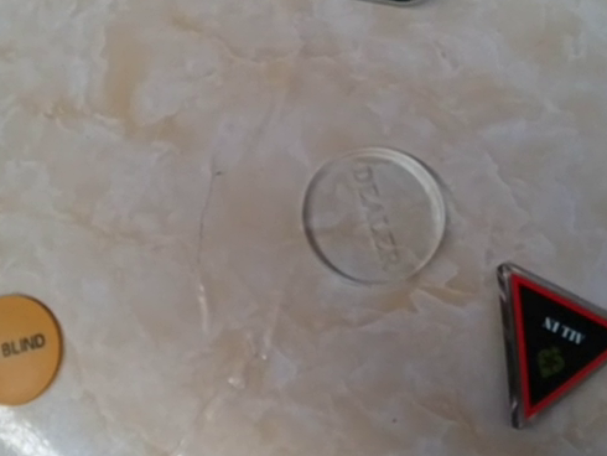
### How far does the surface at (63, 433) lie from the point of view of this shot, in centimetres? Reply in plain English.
The surface at (63, 433) has a depth from the camera of 25.1 centimetres.

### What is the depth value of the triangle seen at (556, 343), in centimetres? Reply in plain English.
The triangle seen at (556, 343) appears at a camera distance of 25.0 centimetres.

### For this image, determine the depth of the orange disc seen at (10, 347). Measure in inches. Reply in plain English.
From the viewpoint of this photo, the orange disc seen at (10, 347) is 10.2 inches away.

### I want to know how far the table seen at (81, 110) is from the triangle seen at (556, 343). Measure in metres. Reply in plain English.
Between the table seen at (81, 110) and the triangle seen at (556, 343), the distance is 0.239 metres.

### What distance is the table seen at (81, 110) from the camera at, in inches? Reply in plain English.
In this image, the depth of the table seen at (81, 110) is roughly 11.4 inches.

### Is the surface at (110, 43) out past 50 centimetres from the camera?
No.

